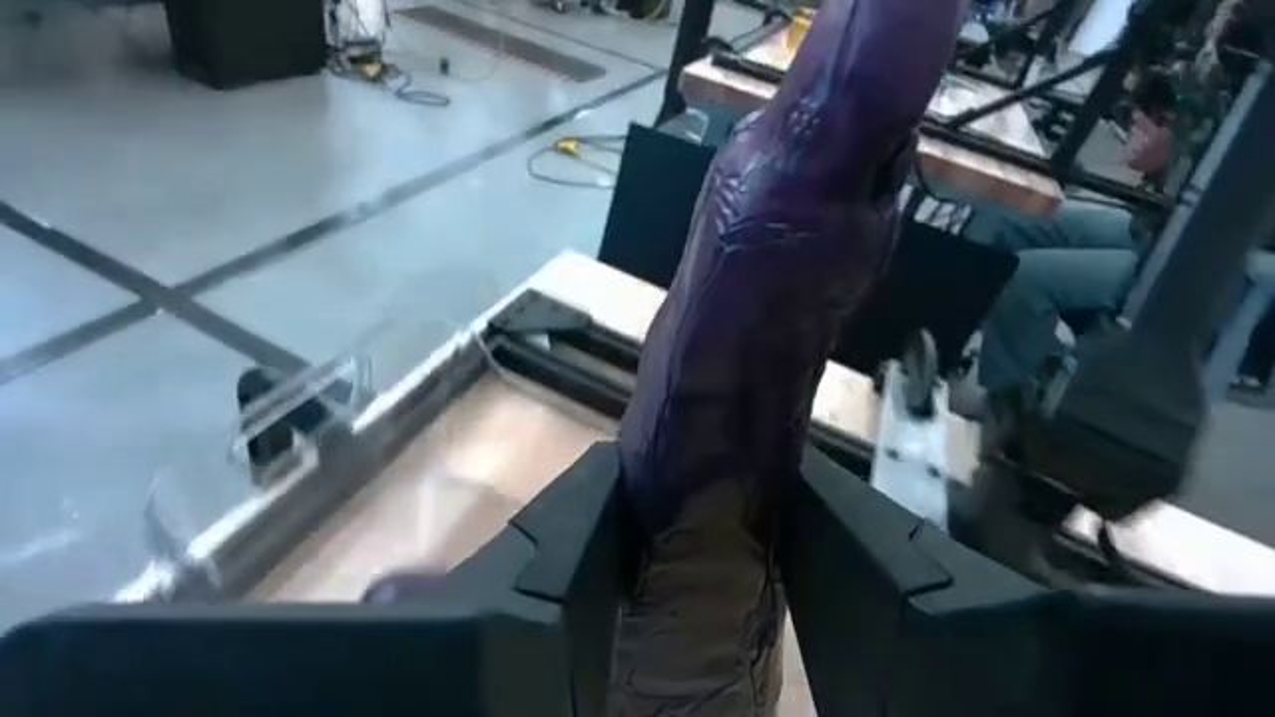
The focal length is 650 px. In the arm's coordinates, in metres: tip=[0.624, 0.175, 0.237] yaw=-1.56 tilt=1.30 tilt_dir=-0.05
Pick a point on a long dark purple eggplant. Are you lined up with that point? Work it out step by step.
Long dark purple eggplant: pixel (767, 299)
Spot straight below the gripper: (701, 476)
Error right in the picture ≈ -0.003 m
Error up in the picture ≈ -0.010 m (measured in the arm's xy plane; from this camera angle, the point appears above the landing spot)
Picture right, in the arm's axes = (cos(yaw), sin(yaw)) = (cos(-1.56), sin(-1.56)) = (0.011, -1.000)
Picture up, in the arm's axes = (-sin(yaw), cos(yaw)) = (1.000, 0.011)
Move = error right * picture right + error up * picture up = -0.003 * (0.011, -1.000) + (-0.010) * (1.000, 0.011) = (-0.010, 0.003) m
Goal = tip + move = (0.624, 0.175) + (-0.010, 0.003) = (0.614, 0.178) m
Length of the move = sqrt((-0.010)^2 + 0.003^2) = 0.010 m
Lined up (within 0.02 m)? 0.010 < 0.02, so yes
